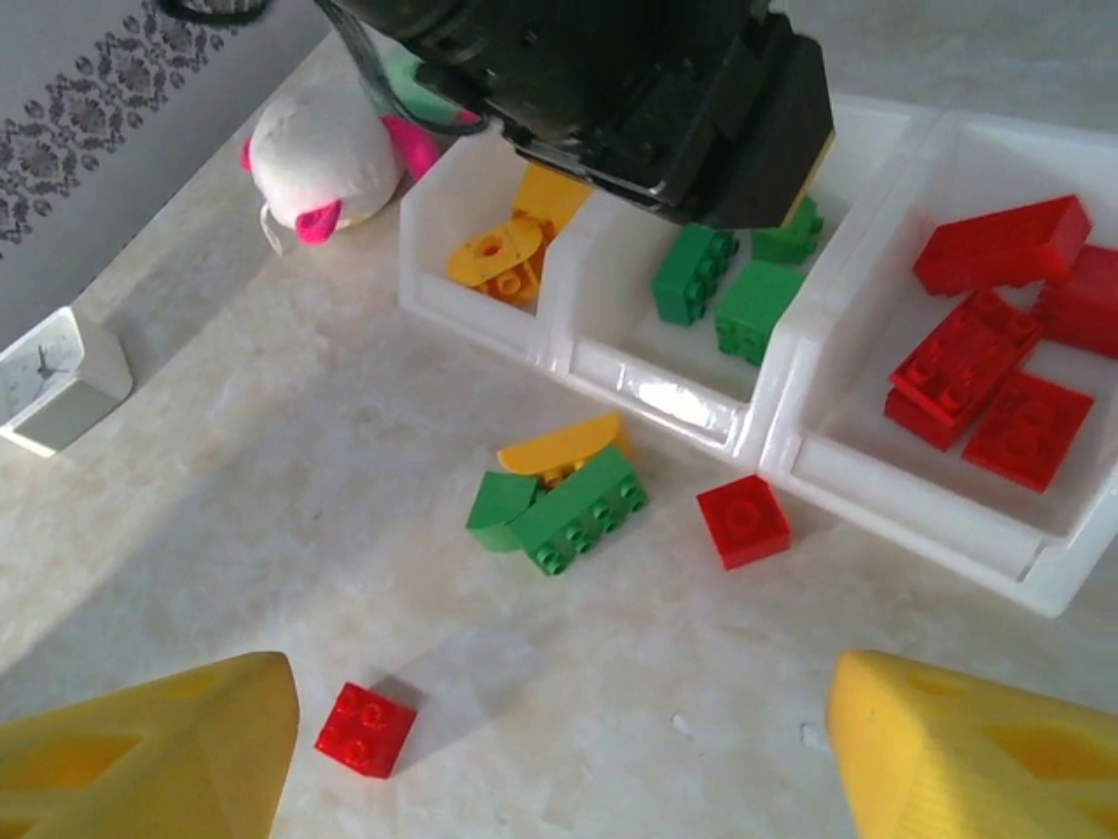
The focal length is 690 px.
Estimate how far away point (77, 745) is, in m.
0.070
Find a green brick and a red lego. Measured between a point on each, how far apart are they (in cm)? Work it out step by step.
Green brick: at (596, 499), depth: about 31.6 cm
Red lego: at (362, 734), depth: about 30.4 cm
Difference across the image: about 14.8 cm
Depth difference = 31.6 - 30.4 = 1.2 cm
Straight-line distance = sqrt(difference across the image^2 + depth difference^2) = sqrt(14.8^2 + 1.2^2) = 14.8 cm
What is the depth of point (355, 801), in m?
0.309
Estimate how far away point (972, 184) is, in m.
0.317
